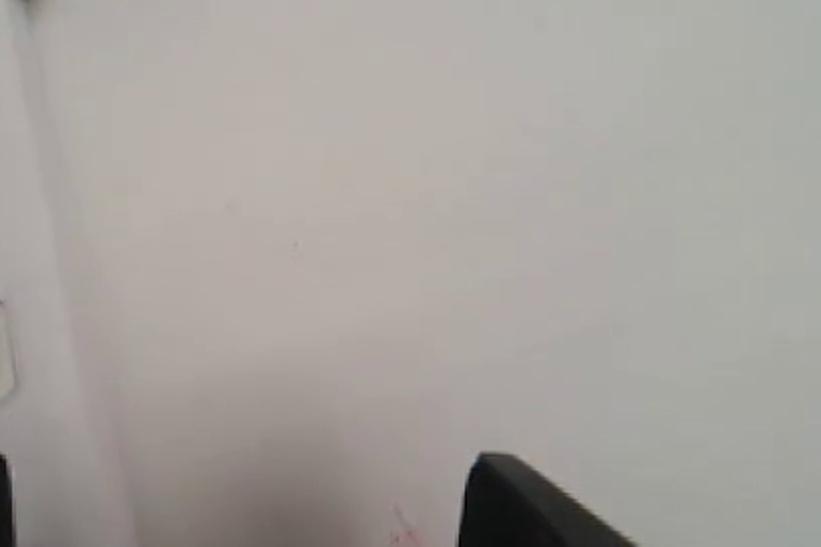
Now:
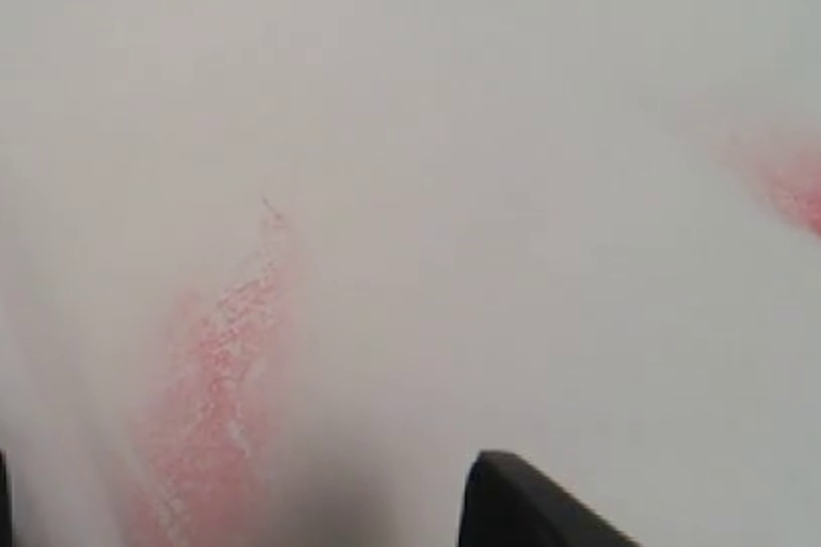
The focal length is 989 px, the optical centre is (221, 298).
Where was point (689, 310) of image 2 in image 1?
out of view
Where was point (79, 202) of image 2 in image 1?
[208, 477]
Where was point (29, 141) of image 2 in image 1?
[168, 405]
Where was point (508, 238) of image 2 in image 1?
out of view
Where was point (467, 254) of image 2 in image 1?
out of view
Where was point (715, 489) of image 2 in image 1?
out of view
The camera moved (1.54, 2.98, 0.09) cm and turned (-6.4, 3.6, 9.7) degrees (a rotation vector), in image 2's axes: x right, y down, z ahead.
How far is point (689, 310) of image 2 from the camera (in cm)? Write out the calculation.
Match in image 1: out of view, so can't triangulate
Depth ≈ 16.2 cm
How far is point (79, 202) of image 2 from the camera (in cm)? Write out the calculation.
Match in image 1: (208, 477)
Lens distortion: small
Corrected for the turn = (208, 477) rotated by (6.4, -3.6, -9.7) degrees = (167, 370)
Disparity in y = 370 − 202 = 168 px
Pixels from centre = 370 − 298 = 72 px
Depth = (focal length × move down − pixels from centre × move ahead) / disparity = (989 × 2.98 − 72 × 0.09) / 168 = (2947.22 − 6.48) / 168 = 2940.74 / 168 = 17.5 cm
